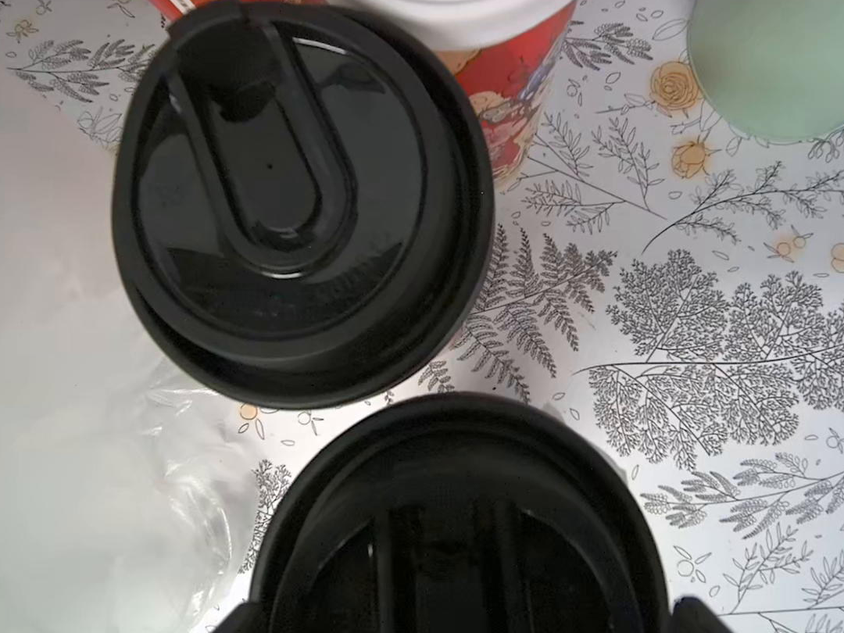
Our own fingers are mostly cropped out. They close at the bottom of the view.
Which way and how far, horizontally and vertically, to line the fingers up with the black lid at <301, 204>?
Left: 34 millimeters; up: 62 millimeters.

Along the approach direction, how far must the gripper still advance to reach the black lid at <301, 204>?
About 44 millimeters.

